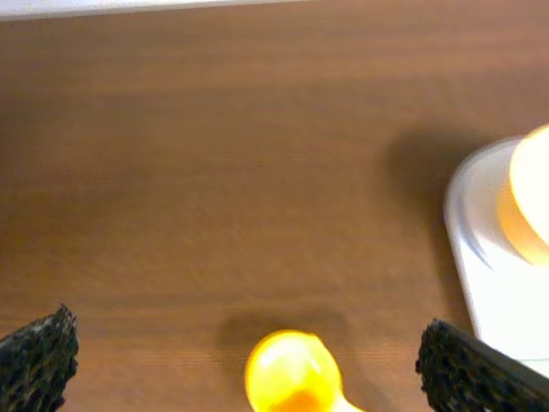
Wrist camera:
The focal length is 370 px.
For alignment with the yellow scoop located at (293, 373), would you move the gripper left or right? right
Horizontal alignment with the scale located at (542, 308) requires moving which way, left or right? right
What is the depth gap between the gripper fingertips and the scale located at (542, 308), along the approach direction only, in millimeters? 145 millimeters
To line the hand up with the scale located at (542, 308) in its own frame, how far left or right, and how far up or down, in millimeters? 218 millimeters right; 119 millimeters down
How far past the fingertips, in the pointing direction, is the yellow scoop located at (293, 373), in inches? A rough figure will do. 5 inches
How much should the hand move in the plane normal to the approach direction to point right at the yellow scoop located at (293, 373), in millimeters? 30 millimeters right; 164 millimeters down
